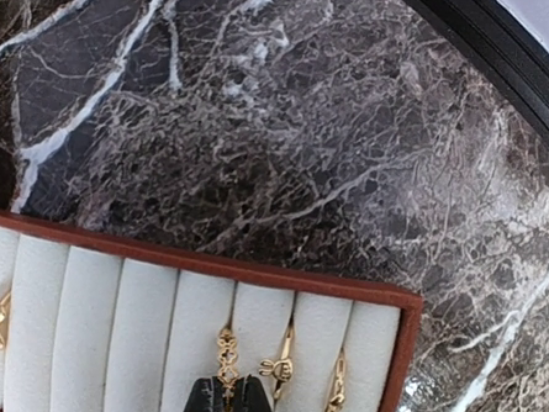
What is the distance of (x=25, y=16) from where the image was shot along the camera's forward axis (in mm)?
124

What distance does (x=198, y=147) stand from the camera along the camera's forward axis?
0.403 ft

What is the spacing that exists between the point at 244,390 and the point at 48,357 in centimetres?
5.3

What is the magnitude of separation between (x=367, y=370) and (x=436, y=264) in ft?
0.137

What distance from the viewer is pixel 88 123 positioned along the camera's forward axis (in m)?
0.122

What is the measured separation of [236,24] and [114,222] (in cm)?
7.3

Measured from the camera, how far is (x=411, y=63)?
0.415 ft

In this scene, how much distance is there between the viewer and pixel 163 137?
0.123 meters

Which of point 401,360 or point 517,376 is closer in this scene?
point 401,360

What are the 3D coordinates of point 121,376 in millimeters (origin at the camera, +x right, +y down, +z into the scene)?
(-38, 44, 96)

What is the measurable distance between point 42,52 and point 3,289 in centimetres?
8.1

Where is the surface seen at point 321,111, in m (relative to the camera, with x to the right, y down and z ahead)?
(0.014, -0.028, 0.125)

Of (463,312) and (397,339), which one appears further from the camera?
(463,312)

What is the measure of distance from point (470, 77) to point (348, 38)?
4.3 centimetres

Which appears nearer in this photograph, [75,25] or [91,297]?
[91,297]

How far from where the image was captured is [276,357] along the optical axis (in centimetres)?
9.9

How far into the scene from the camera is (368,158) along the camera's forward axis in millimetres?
124

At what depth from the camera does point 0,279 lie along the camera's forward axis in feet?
0.319

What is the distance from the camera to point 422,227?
0.405 ft

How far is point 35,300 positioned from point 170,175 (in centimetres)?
5.3

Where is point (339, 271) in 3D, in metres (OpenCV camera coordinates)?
(0.019, 0.019, 0.122)
